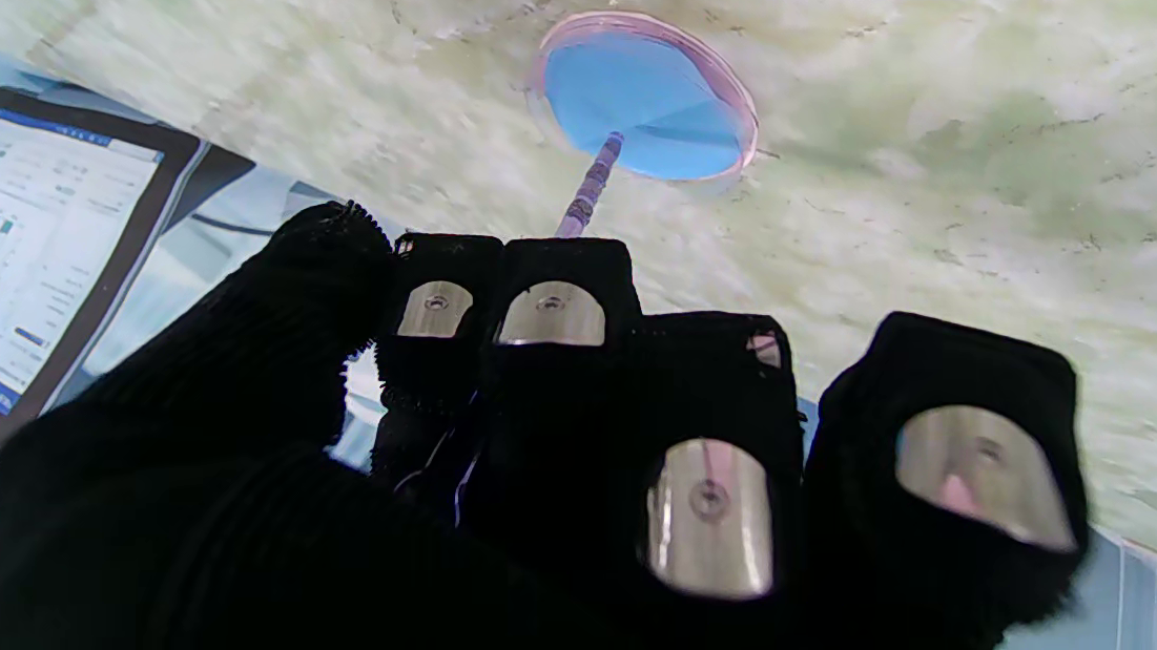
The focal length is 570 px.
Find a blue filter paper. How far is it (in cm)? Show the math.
Location: (641, 112)
Edge pixels: (544, 75), (737, 133)
Size in pixels = √((737 - 544)² + (133 - 75)²) = 202 px
True size ≈ 7.8 cm
Distance from the camera = focal length · true size / size in pixels = 570 · 7.8 / 202 = 22.0 cm
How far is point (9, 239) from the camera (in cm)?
63.6
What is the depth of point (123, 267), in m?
0.604
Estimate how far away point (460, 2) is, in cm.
21.5
